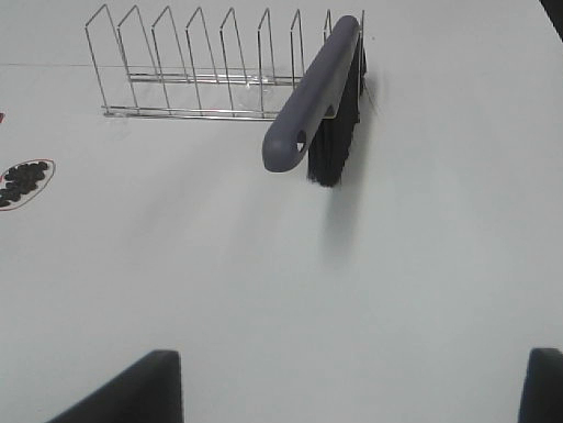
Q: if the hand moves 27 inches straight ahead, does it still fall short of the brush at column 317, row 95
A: nope
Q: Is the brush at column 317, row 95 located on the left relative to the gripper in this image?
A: yep
